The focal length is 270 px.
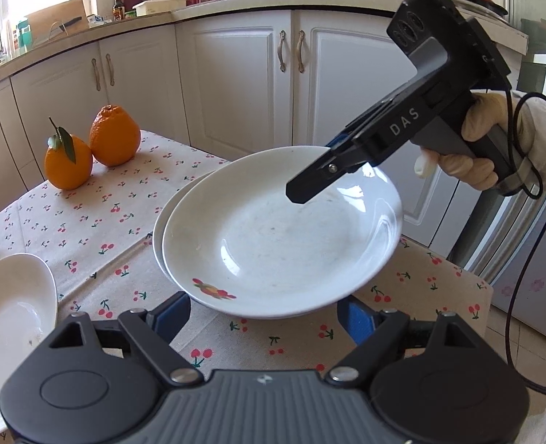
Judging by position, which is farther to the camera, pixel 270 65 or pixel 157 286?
pixel 270 65

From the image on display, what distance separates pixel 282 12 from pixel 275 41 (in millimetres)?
106

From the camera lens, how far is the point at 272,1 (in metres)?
0.615

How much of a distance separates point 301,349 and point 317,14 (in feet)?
2.720

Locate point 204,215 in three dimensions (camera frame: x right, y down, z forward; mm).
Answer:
(-52, -5, 199)

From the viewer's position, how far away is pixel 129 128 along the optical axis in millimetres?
338

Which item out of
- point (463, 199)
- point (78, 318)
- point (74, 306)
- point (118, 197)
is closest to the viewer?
point (78, 318)

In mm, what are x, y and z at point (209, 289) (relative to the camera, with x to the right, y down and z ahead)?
(-35, 37, 144)

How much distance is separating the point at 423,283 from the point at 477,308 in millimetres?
59

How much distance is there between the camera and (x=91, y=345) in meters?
0.063

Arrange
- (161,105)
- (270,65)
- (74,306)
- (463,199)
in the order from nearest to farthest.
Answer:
(74,306)
(463,199)
(270,65)
(161,105)

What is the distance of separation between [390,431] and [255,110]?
3.428 feet

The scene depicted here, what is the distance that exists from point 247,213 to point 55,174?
29.0 cm

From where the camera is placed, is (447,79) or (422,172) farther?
(422,172)

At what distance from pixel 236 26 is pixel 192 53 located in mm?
307

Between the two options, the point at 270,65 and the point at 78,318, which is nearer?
the point at 78,318

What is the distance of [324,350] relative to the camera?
16.2 centimetres

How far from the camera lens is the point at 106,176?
335 mm

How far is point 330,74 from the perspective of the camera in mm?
718

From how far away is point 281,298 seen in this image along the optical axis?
14.5 cm

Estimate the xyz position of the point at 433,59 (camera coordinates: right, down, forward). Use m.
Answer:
(0.111, -0.113, 0.138)

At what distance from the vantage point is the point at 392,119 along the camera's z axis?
0.403 ft

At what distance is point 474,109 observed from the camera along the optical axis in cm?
13.8
